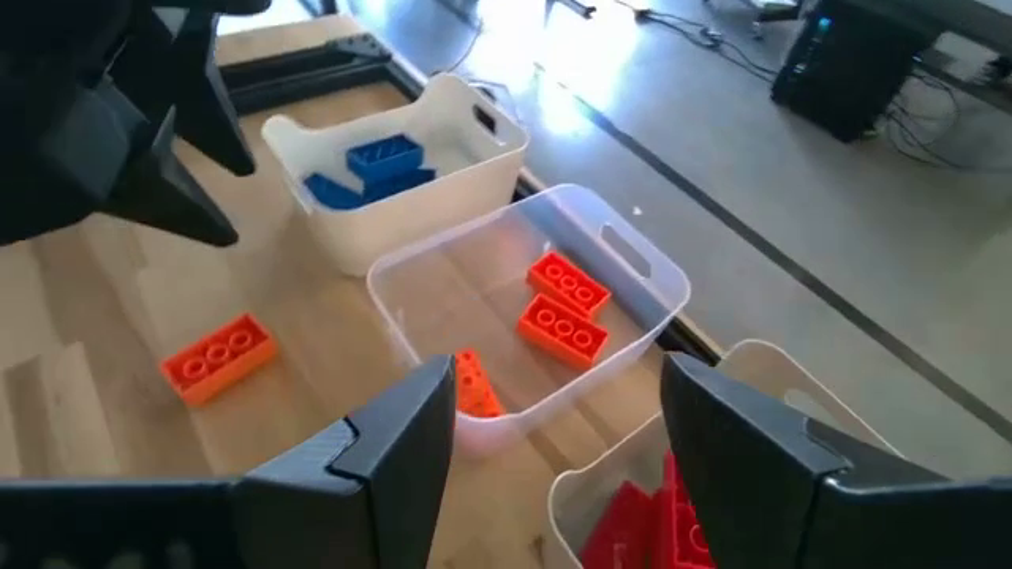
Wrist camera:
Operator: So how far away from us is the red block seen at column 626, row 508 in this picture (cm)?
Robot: 31.5 cm.
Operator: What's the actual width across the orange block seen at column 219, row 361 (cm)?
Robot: 3.9 cm.
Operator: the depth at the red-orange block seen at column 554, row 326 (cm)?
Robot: 39.9 cm.
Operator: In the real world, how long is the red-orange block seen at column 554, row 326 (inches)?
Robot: 2.6 in.
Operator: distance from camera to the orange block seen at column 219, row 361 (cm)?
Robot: 34.5 cm.
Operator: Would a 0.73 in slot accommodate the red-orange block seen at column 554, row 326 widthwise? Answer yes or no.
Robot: No.
